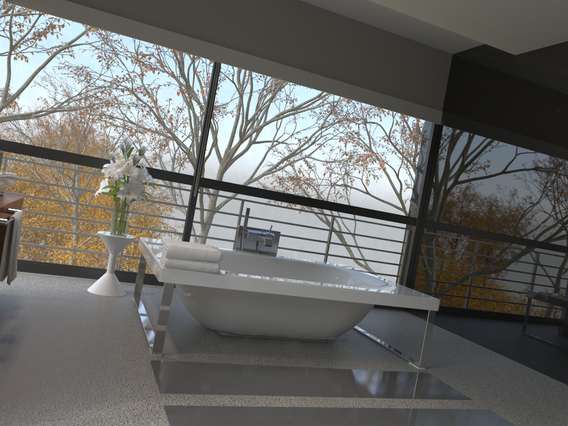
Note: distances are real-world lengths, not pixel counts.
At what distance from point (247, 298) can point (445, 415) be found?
52.7 inches

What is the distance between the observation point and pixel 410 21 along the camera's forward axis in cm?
494

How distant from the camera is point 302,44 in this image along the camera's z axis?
16.3 ft

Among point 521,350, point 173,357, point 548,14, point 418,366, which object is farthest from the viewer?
point 521,350

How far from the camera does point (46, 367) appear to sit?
7.74 ft

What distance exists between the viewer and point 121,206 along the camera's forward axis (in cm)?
397

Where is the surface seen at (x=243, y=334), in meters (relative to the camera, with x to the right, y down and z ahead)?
(-0.28, 0.89, 3.45)

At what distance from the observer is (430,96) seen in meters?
5.56

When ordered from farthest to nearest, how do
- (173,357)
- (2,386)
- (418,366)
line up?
(418,366), (173,357), (2,386)

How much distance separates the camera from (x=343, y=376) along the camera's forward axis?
300 centimetres

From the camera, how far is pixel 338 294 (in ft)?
10.4

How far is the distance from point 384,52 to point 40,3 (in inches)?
132

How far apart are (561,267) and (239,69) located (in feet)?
52.4

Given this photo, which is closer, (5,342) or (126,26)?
(5,342)

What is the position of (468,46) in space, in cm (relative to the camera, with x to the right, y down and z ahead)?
(200, -175, 533)

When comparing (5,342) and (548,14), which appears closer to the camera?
(5,342)

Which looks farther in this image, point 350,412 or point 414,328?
point 414,328

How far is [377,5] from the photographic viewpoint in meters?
4.72

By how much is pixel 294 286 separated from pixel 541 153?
2688mm

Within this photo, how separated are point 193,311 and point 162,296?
0.61 m

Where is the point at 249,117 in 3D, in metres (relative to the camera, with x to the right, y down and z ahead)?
(-0.46, -1.22, 6.63)

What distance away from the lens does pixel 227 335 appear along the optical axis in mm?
3407

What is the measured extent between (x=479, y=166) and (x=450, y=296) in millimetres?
1355
